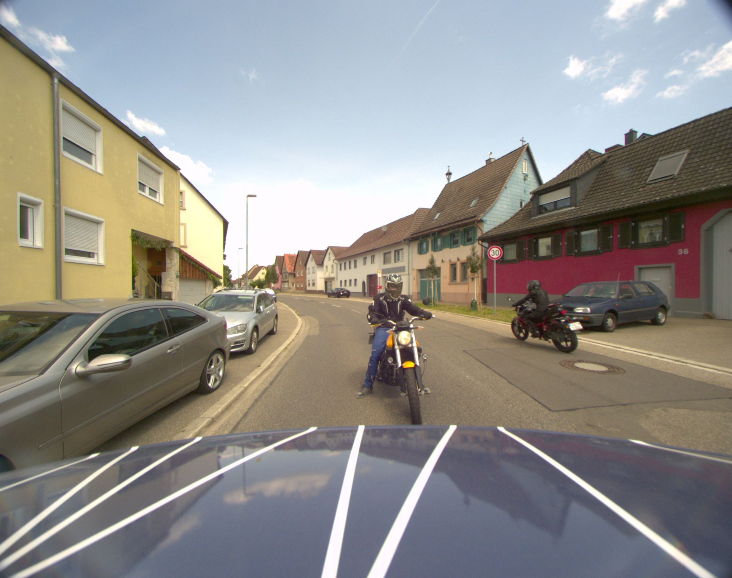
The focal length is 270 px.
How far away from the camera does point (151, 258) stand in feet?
39.5

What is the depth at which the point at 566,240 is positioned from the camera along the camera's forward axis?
13.7 m

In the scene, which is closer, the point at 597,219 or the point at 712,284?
the point at 712,284

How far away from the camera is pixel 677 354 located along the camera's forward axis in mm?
5815

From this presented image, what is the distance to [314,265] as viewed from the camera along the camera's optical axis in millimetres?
57702

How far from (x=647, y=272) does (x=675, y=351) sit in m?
7.19

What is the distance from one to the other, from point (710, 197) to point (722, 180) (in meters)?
0.79

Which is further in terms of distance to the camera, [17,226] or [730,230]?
[730,230]

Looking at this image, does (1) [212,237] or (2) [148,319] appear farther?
(1) [212,237]

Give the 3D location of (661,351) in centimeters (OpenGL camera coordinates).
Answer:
(650, -137, -607)

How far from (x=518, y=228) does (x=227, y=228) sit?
22.3 metres

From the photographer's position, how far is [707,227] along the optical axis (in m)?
9.56

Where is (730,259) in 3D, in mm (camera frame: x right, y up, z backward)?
(12192, 997, -9261)

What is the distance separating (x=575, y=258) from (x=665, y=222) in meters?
3.27

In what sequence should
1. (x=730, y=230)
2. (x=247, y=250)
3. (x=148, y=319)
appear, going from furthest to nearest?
(x=247, y=250) → (x=730, y=230) → (x=148, y=319)

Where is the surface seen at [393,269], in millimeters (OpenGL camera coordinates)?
(2992, 2104, -29718)

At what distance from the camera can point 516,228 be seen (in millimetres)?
15742

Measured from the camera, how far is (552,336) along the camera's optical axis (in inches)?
226

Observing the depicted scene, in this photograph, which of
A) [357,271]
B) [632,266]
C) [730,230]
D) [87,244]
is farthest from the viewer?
[357,271]

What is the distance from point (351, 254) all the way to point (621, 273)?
103 ft

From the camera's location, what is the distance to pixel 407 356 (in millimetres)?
3074

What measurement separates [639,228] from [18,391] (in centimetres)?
1677

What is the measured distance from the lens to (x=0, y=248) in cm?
553
